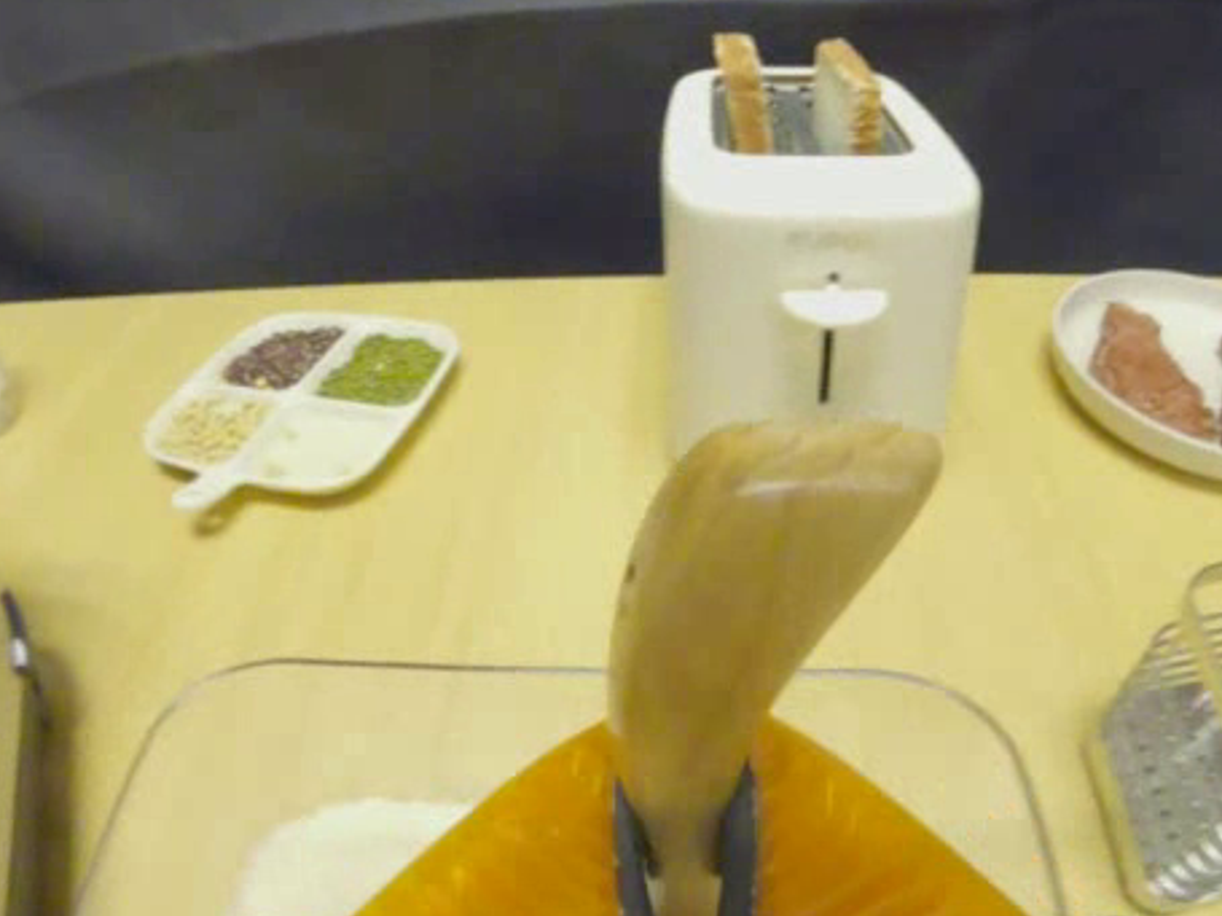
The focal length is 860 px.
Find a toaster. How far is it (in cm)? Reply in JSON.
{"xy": [817, 237], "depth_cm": 30.4}
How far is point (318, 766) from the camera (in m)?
0.271
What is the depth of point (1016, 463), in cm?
40.3
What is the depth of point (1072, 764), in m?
0.257
